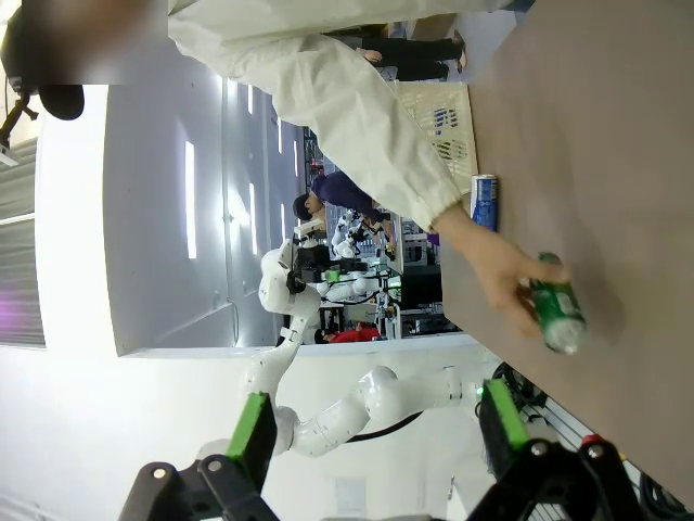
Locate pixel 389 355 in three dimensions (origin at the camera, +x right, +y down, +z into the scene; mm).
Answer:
(226, 461, 2001)

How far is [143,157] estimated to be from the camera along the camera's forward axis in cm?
235.4

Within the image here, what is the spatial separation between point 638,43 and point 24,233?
297.7 cm

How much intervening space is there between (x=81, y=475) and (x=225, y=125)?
3745mm

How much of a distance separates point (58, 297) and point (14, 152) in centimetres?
117.2

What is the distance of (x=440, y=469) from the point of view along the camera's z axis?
79.56 inches

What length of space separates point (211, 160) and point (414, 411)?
3492 mm

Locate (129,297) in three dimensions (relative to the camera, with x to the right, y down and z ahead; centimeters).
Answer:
(-132.1, 18.9, 214.0)

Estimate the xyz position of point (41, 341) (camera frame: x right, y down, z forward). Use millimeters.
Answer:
(-2007, 491, 2003)

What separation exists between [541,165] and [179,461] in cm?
228.4

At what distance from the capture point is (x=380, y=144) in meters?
0.491

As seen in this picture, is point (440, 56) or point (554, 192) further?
point (440, 56)

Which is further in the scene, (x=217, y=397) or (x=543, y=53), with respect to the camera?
(x=217, y=397)

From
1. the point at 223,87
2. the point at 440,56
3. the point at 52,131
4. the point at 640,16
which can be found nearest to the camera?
the point at 640,16

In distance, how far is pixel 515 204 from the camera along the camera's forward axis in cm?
64.9

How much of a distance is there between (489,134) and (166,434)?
2.165 metres

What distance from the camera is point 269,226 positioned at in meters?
5.823

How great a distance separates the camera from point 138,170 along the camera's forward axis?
2.295 metres

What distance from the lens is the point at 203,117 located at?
11.352ft

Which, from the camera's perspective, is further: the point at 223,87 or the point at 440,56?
the point at 223,87

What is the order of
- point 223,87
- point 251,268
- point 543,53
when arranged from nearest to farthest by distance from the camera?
point 543,53
point 223,87
point 251,268

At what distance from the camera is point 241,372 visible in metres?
1.940

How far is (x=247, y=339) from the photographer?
4.639m
